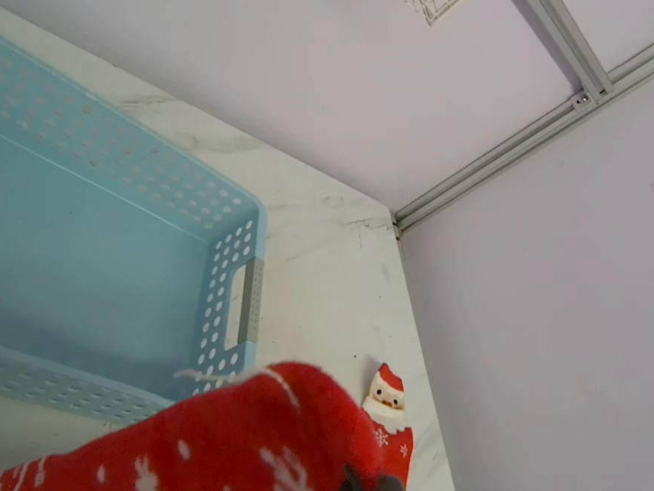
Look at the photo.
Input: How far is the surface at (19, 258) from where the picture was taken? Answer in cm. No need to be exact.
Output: 41
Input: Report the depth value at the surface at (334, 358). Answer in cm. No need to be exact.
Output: 63
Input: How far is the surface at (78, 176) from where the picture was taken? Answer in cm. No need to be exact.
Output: 47
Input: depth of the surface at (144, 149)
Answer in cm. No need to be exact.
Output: 46
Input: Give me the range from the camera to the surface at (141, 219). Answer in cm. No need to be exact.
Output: 51
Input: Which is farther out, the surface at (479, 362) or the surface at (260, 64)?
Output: surface at (479, 362)
